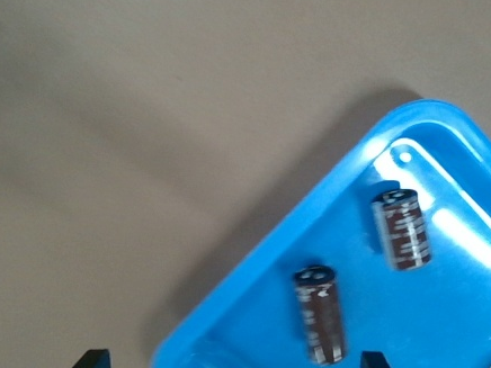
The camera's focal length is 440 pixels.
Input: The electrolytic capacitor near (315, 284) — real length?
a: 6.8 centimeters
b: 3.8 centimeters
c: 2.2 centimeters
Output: a
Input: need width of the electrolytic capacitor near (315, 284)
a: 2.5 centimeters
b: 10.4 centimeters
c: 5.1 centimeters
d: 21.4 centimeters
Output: a
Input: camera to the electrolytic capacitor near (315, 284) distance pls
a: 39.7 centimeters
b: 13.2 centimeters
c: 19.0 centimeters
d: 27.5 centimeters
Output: d
